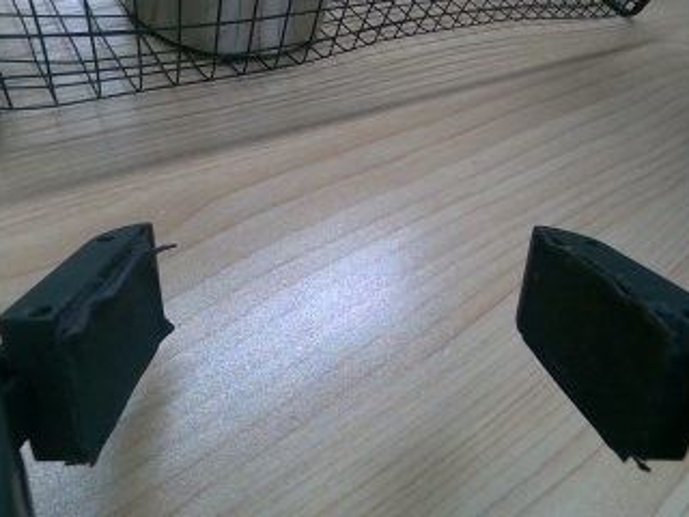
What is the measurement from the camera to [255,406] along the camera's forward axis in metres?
0.118

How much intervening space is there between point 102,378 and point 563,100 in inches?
9.48

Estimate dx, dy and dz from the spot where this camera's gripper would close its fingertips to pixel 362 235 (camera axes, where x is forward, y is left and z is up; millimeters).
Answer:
(49, -9, 3)

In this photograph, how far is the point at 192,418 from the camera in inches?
4.41

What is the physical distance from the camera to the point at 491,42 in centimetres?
25.3

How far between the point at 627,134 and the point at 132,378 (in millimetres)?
246

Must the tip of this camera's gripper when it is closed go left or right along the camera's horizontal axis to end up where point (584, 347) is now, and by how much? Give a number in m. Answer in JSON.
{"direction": "right", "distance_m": 0.045}

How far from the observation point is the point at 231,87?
180 mm

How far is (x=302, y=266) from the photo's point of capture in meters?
0.144

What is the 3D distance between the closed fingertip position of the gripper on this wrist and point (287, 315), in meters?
0.036

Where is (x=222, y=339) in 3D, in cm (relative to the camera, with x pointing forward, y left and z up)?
(12.5, 3.3, -2.2)

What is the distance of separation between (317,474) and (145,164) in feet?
0.355

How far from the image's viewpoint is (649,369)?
2.83 inches

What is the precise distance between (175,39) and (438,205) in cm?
12.3

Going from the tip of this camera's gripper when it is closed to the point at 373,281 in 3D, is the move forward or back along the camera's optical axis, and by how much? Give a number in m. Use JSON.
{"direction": "forward", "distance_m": 0.040}

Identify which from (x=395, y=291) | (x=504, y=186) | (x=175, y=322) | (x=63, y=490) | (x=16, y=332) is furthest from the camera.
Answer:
(x=504, y=186)

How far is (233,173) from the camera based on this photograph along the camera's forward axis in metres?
0.157

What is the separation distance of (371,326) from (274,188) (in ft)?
0.188

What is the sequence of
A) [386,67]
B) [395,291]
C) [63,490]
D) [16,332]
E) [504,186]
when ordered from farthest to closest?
[386,67] → [504,186] → [395,291] → [63,490] → [16,332]

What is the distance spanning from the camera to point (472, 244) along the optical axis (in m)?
0.167

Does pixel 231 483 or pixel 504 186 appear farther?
pixel 504 186

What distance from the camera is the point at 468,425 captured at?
130mm

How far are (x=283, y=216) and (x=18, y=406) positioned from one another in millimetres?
100

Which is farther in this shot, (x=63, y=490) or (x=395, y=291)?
(x=395, y=291)

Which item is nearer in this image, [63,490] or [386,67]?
[63,490]

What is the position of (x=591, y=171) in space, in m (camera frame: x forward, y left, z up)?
(0.210, -0.107, 0.038)

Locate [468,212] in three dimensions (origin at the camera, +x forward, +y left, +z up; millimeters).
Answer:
(176, -45, 17)
